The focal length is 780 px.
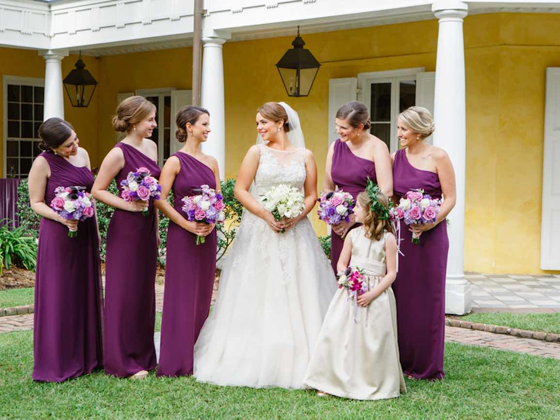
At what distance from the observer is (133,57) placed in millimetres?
16113

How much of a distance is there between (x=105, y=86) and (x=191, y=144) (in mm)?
11533

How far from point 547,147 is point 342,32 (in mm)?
3757

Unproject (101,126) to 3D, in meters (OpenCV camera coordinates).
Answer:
(-3.85, -1.80, 16.93)

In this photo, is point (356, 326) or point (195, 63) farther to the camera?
point (195, 63)

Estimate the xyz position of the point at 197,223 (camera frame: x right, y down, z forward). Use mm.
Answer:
(-605, 96, 5773)

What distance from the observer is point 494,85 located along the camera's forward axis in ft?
36.7

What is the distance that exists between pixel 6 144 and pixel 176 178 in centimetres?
1111

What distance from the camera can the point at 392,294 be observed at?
5516 mm

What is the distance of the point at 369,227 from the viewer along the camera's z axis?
17.7ft

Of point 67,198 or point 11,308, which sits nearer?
point 67,198

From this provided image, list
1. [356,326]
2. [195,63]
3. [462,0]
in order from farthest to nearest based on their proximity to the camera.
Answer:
1. [195,63]
2. [462,0]
3. [356,326]

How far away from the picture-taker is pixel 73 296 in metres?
5.79

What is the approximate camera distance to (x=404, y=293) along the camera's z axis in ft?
19.5

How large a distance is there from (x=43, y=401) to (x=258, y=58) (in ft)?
31.7

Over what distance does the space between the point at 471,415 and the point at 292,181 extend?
2076mm

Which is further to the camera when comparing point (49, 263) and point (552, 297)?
point (552, 297)

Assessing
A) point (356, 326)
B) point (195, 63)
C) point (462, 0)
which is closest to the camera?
point (356, 326)

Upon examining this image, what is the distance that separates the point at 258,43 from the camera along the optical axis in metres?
13.9

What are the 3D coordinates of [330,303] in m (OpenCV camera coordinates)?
(0.36, 0.68, 5.67)

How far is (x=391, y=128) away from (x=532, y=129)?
6.74ft

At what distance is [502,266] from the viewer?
1138 cm

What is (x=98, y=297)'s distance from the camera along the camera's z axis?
19.5 feet
